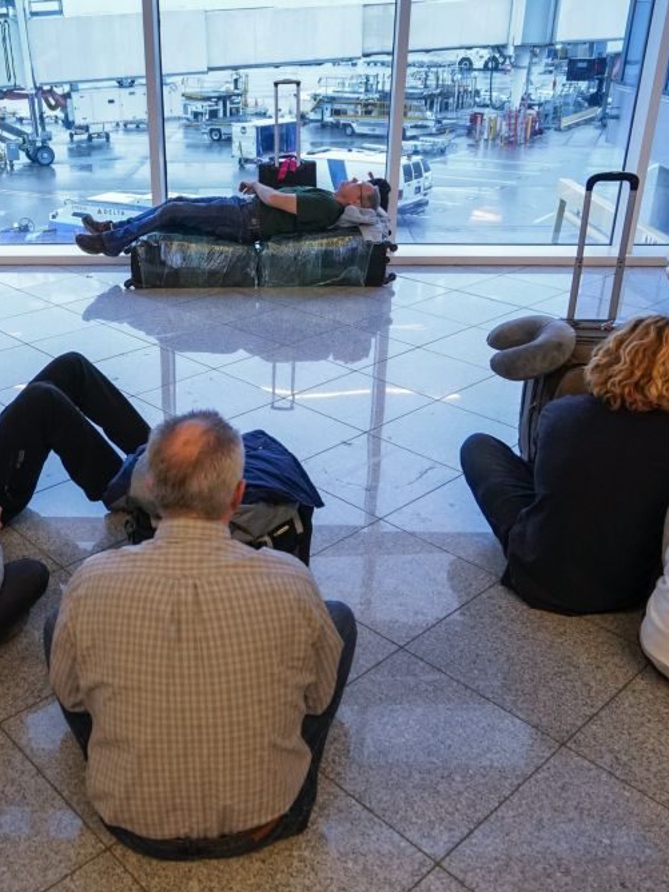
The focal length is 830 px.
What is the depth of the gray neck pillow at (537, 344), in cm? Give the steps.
Opposite edges: (486, 341), (577, 341)
Physical span ≈ 29.4 cm
Span in the image = 577 - 486 = 91 px
Distance = focal length * physical span / span in the image = 830 * 29.4 / 91 = 268.2 cm
